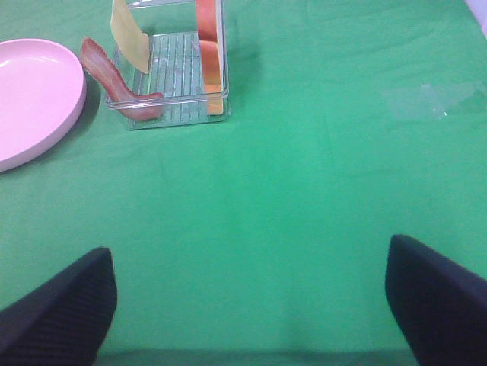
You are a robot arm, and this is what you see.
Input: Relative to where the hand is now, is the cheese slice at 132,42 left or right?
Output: left
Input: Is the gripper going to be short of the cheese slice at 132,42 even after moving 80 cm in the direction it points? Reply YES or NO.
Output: NO.
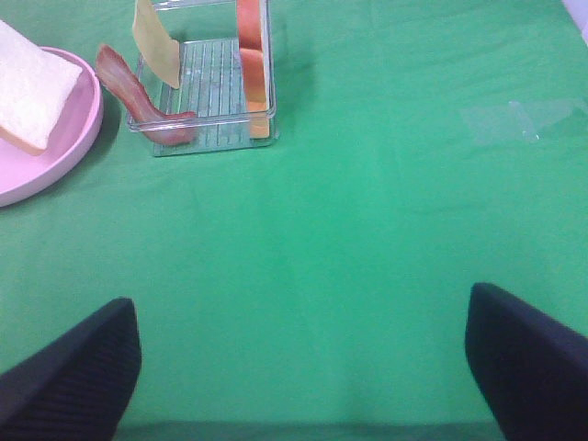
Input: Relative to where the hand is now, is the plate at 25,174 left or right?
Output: left
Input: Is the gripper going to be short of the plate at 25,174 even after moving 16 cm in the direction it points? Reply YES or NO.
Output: YES.
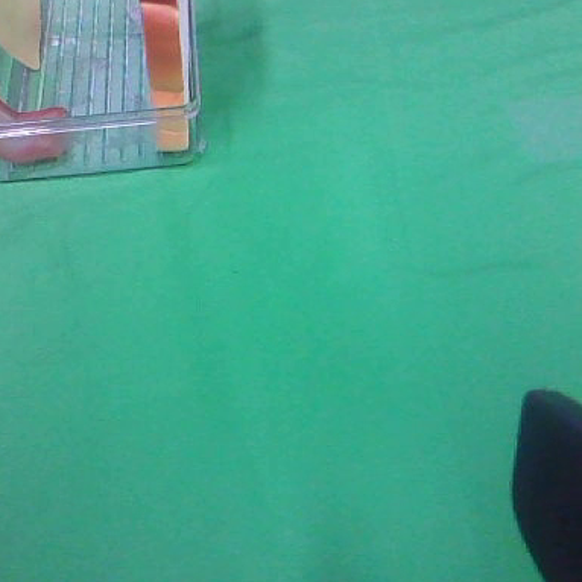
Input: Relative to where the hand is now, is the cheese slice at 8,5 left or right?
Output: left
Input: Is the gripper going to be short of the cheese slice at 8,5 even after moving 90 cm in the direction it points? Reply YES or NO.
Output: NO.
